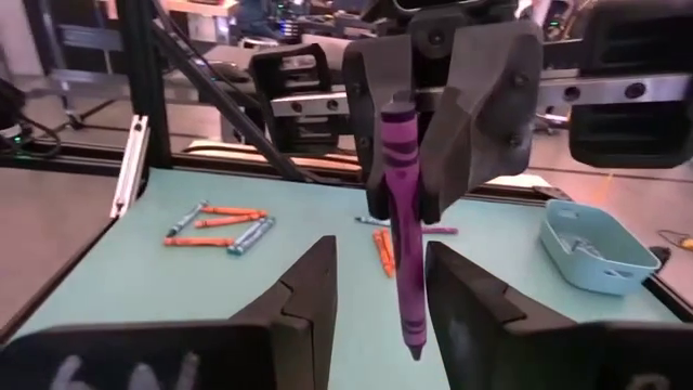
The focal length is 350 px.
(1) Wrist camera view: which way, up or down, to aim the gripper at the purple crayon at (397, 129)?
Solution: up
(2) How far off is the purple crayon at (397, 129) from whoever took this picture?
Solution: 0.085m
(3) I need to line up with the blue crayon at (246, 242). How far sideways?
Solution: left 0.145m
(4) If the hand keeps moving straight where it points, how far until the fingertips are level with the blue crayon at (246, 242)?
Solution: 0.308m
